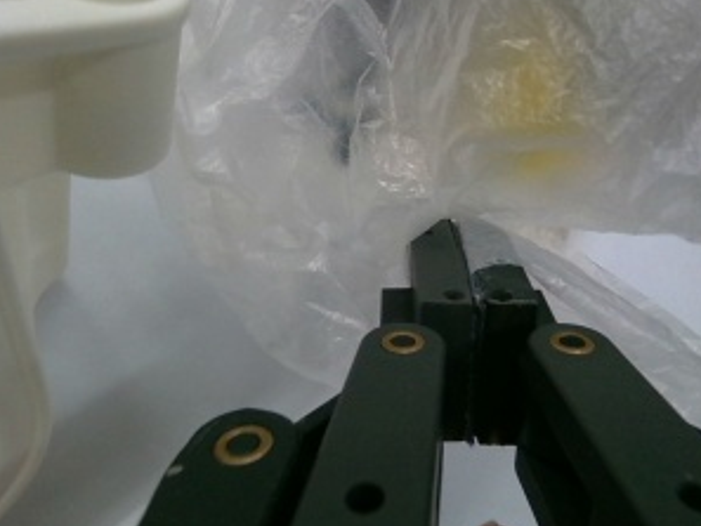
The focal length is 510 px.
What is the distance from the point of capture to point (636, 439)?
2.04 inches

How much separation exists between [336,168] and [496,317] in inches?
2.09

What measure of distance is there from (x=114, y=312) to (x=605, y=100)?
0.122m

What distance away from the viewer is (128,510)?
104 mm

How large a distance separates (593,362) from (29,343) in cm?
7.3

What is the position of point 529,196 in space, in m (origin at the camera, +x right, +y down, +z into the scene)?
(0.041, -0.015, 0.113)

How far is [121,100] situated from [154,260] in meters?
0.080

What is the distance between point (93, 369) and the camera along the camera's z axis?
120mm

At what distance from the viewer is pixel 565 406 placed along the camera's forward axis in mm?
58

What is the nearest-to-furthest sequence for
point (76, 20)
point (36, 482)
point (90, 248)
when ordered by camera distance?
1. point (76, 20)
2. point (36, 482)
3. point (90, 248)

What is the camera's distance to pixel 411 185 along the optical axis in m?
0.111

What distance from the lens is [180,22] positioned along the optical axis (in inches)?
2.54

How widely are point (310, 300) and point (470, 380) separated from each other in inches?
1.49

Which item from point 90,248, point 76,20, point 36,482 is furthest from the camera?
point 90,248

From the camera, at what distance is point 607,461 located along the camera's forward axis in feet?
0.162

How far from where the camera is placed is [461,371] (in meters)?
0.080

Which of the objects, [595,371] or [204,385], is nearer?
[595,371]

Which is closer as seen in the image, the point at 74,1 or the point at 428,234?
the point at 74,1

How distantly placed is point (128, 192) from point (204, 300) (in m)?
0.040

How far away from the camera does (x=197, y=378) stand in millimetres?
124

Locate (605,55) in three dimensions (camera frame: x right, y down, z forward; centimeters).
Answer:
(5.3, -4.3, 10.1)

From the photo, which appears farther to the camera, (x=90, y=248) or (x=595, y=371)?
(x=90, y=248)

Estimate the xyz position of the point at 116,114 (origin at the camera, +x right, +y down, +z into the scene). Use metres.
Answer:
(-0.029, -0.018, 0.066)
